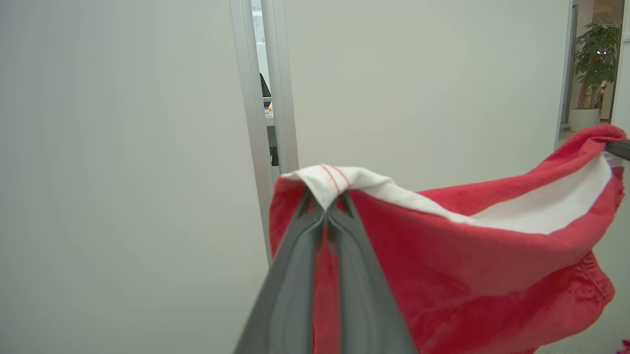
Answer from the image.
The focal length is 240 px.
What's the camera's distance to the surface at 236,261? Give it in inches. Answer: Roughly 18in.
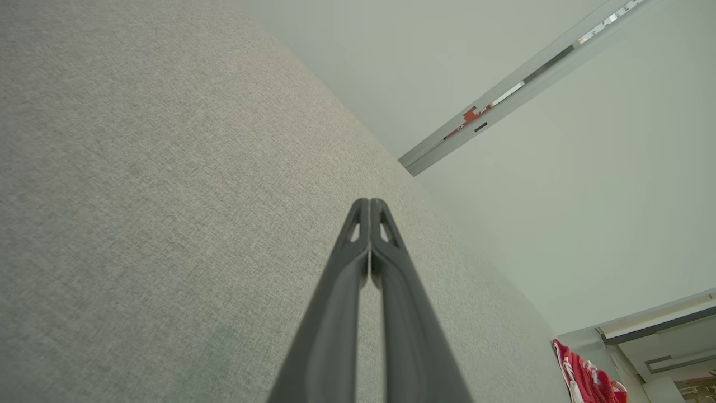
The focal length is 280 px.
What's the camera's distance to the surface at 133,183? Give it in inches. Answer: Roughly 6in.
